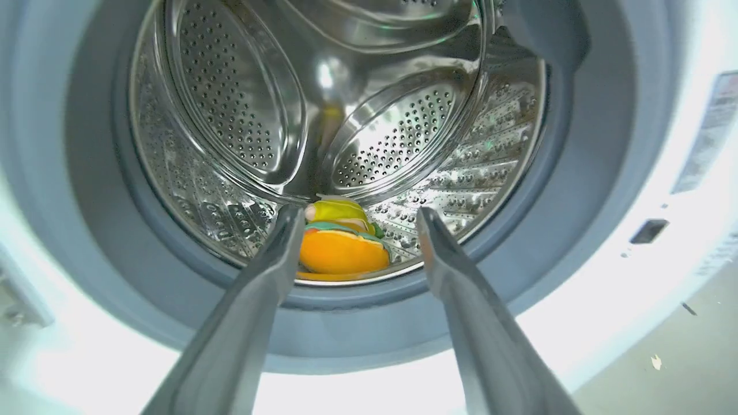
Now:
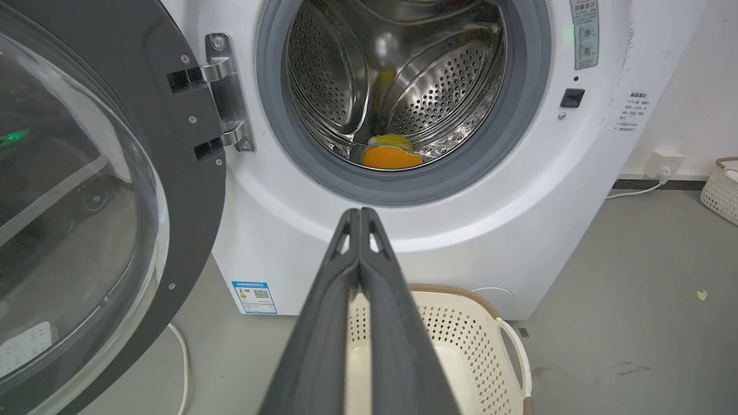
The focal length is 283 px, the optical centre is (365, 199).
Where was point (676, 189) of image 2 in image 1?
hidden
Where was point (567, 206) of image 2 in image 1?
[596, 355]
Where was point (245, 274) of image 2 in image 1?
out of view
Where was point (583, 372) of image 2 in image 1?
out of view
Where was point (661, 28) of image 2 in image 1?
out of view
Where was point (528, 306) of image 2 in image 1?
out of view
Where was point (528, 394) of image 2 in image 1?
out of view
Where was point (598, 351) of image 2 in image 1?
out of view
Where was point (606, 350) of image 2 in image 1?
out of view
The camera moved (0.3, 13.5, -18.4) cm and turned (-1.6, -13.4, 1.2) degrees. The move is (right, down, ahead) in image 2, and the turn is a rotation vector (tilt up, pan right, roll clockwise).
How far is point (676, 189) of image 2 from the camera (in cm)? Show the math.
Same point in image 1: hidden, so can't triangulate
Depth by eye ≈ 100.6 cm
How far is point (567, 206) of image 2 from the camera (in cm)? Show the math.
Same point in image 1: (596, 355)
Lens distortion: too large to triangulate
Depth by eye ≈ 39.7 cm
